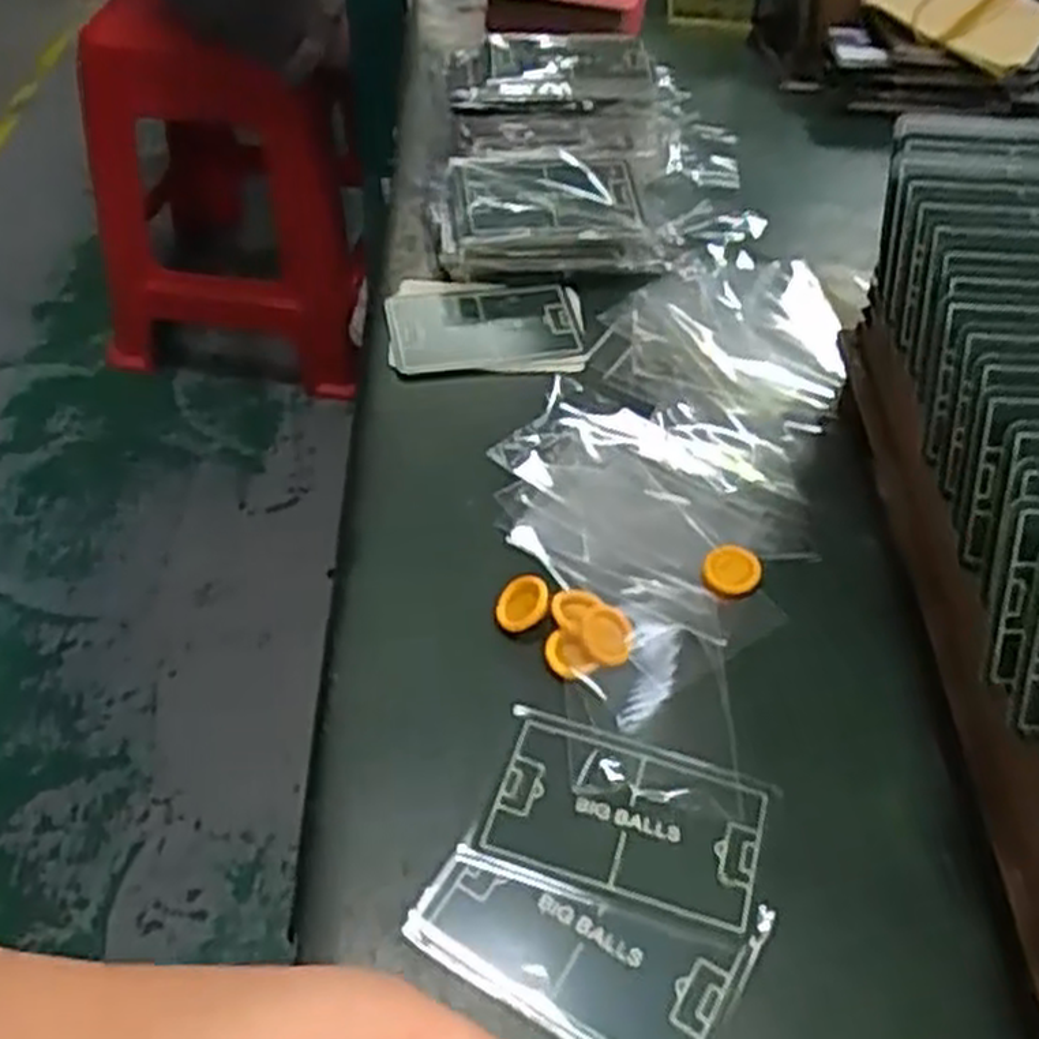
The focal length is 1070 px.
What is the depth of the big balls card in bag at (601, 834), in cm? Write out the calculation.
Opposite edges: (498, 781), (758, 863)
Actual size ≈ 8.2 cm
Size in pixels = √((758 - 498)² + (863 - 781)²) = 273 px
Depth = focal length × actual size / size in pixels = 1070 × 8.2 / 273 = 32.1 cm
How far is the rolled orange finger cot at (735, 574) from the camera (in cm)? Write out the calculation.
Opposite edges: (701, 571), (762, 571)
Actual size ≈ 2.2 cm
Size in pixels = 762 - 701 = 61 px
Depth = focal length × actual size / size in pixels = 1070 × 2.2 / 61 = 38.6 cm
